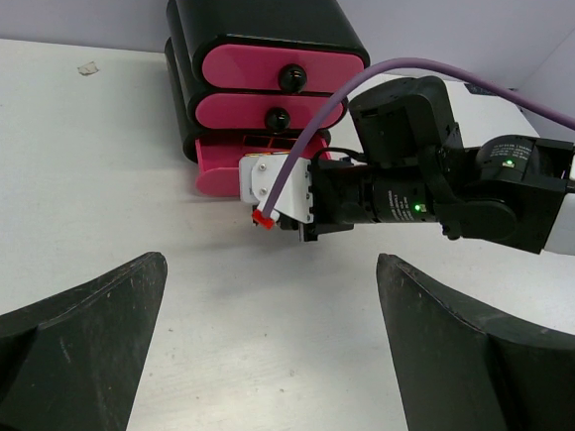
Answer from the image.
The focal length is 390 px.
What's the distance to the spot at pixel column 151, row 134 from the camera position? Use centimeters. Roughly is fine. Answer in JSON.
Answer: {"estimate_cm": 50}
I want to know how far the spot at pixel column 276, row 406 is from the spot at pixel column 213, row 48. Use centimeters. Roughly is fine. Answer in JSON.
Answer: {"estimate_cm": 34}
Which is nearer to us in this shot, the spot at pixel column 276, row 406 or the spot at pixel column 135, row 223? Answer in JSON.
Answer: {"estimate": "spot at pixel column 276, row 406"}
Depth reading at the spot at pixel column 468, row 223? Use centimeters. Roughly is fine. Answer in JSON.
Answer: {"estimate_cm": 29}
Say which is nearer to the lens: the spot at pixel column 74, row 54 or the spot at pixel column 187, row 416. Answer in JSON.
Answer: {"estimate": "spot at pixel column 187, row 416"}
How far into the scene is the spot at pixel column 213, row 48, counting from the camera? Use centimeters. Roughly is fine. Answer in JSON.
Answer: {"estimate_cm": 36}
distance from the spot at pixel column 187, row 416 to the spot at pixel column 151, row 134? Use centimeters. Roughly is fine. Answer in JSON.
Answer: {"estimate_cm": 34}
